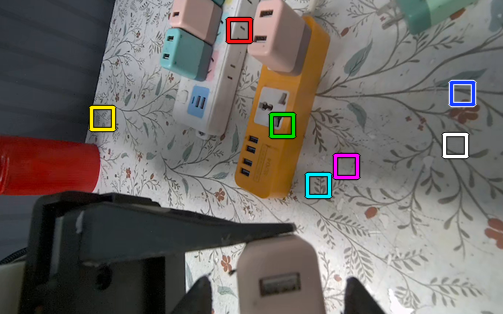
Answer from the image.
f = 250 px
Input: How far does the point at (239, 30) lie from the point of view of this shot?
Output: ~0.285 m
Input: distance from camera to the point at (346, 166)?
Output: ~0.208 m
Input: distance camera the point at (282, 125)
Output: ~0.222 m
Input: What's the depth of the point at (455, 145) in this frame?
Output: ~0.157 m
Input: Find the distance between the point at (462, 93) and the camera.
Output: ~0.157 m
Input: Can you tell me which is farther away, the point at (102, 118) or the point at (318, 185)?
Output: the point at (102, 118)
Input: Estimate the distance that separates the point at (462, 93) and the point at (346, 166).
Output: ~0.096 m
